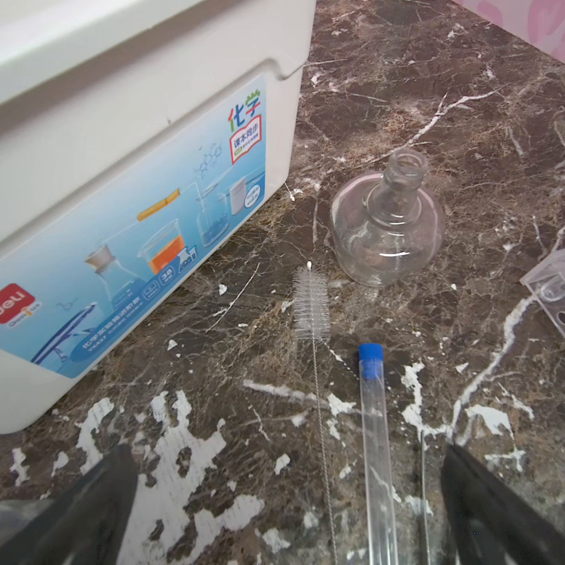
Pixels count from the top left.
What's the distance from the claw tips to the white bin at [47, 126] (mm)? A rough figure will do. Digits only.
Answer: 125
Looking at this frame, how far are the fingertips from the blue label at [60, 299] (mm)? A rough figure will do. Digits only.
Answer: 127
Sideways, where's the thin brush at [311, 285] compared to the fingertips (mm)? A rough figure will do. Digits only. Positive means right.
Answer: +22
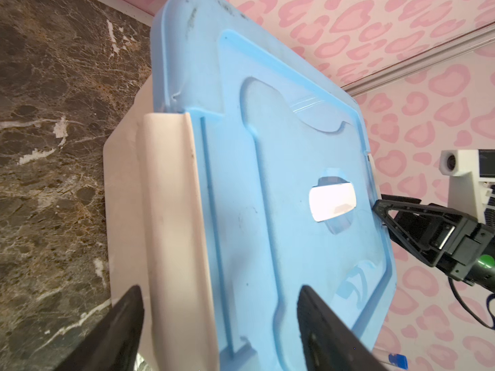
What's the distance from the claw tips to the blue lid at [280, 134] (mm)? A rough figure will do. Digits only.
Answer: 98
